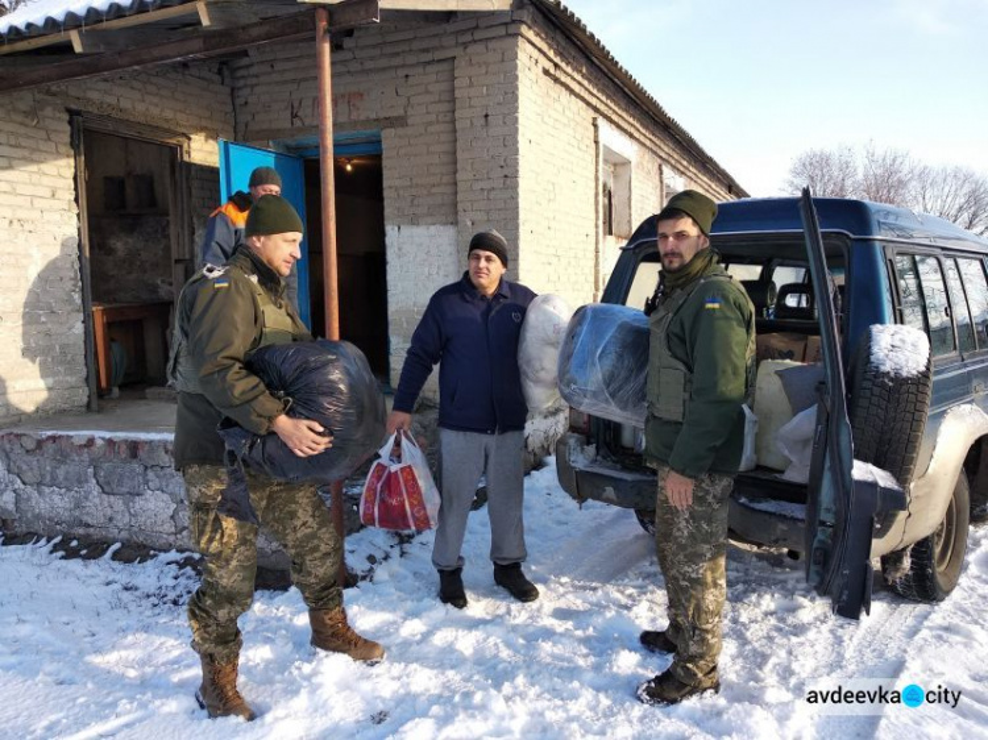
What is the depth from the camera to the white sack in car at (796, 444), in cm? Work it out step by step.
Edges: (811, 406), (799, 483)
Actual span across the line of sight ≈ 29.4 cm
Apparent span = √((811 − 799)² + (483 − 406)²) = 78 px
Focal length ≈ 690 px
Depth = focal length × actual span ÷ apparent span = 690 × 29.4 ÷ 78 = 260.1 cm
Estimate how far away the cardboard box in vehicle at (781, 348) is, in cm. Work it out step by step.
Edges: (756, 345), (805, 345)
Actual span across the line of sight ≈ 25.3 cm
Apparent span = 805 − 756 = 49 px
Depth = focal length × actual span ÷ apparent span = 690 × 25.3 ÷ 49 = 356.3 cm
